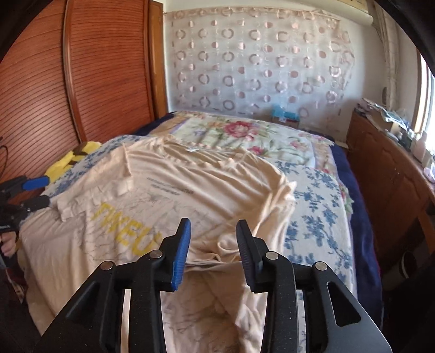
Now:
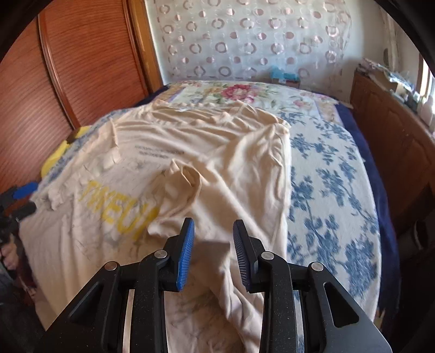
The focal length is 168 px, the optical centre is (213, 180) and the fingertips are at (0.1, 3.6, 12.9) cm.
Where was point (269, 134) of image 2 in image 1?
[266, 184]
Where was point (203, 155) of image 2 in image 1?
[210, 197]
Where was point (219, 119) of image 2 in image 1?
[224, 164]
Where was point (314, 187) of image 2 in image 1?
[298, 230]
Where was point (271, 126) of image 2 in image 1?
[268, 177]
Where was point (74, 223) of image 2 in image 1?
[87, 239]
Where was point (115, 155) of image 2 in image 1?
[130, 184]
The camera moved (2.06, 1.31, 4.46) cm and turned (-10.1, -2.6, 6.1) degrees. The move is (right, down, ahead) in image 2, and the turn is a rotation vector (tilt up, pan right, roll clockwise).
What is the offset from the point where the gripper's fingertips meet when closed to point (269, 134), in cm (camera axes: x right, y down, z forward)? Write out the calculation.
Match in image 1: (266, 184)
Lens distortion: too large to triangulate
Estimated depth ~ 21.5 cm
Right of the camera ~ 7.8 cm
Down from the camera ~ -6.2 cm
From the fingertips = (right, down, depth) - fingertips = (7.8, -6.2, 21.5) - (0.1, 3.6, 12.9) = (7.7, -9.8, 8.6) cm
If I closed now, would that point be between the fingertips? no
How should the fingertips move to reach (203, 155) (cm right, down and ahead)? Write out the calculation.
Match in image 1: (210, 197)
Lens distortion: small
With the camera's turn undone = (210, 197) rotated by (10.1, 2.6, -6.1) degrees = (218, 167)
Shift in x = 218 - 203 = 15 px
Pixels from centre = 218 - 213 = 5 px
Depth = (focal length * move right - pixels from centre * move ahead) / shift = (168 * 2.06 - 5 * 4.46) / 15 = (346.08 - 22.3) / 15 = 323.78 / 15 = 21.6 cm
Right of the camera = (x - centre x) * depth / focal length = (203 - 213) * 21.6 / 168 = -1.3 cm
Down from the camera = (y - centre y) * depth / focal length = (155 - 180) * 21.6 / 168 = -3.2 cm
From the fingertips = (right, down, depth) - fingertips = (-1.3, -3.2, 21.6) - (0.1, 3.6, 12.9) = (-1.4, -6.8, 8.7) cm
If I closed now, would that point be between the fingertips? no
